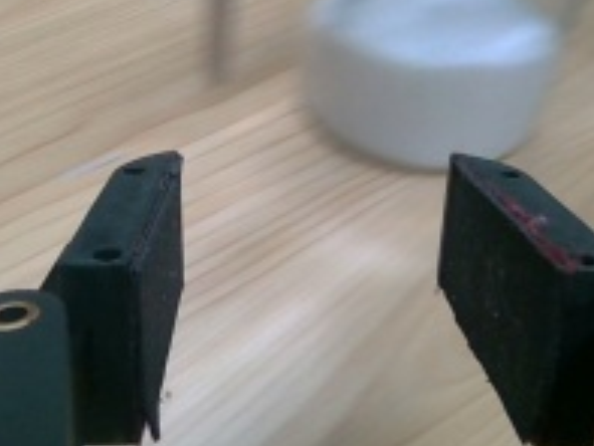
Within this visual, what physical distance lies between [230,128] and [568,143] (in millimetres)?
108

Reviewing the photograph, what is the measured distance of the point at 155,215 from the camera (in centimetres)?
8.3

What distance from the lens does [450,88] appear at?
6.98 inches

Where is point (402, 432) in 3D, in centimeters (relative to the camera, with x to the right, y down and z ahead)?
(2.2, 4.4, 14.3)

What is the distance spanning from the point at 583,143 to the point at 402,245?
0.259 ft

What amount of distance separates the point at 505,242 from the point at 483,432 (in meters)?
0.073

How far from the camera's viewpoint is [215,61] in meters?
0.181

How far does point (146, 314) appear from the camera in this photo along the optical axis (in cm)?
7.6

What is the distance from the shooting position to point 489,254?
90 millimetres

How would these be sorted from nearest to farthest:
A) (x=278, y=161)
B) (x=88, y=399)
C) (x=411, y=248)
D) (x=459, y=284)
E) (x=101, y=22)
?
(x=88, y=399), (x=459, y=284), (x=411, y=248), (x=278, y=161), (x=101, y=22)

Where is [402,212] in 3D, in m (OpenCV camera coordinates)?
(0.029, -0.003, 0.187)

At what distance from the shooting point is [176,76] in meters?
0.226

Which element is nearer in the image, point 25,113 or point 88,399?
point 88,399

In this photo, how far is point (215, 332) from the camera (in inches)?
6.14

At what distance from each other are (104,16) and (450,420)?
0.195m

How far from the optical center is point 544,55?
7.08 inches

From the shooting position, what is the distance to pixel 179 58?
0.766 feet

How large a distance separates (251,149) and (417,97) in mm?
53

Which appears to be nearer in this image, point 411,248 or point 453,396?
point 453,396

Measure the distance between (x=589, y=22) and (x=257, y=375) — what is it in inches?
8.24

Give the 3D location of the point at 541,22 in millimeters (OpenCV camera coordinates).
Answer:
(62, -51, 168)

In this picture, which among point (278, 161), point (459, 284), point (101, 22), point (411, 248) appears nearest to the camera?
point (459, 284)

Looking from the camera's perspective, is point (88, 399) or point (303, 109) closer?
point (88, 399)
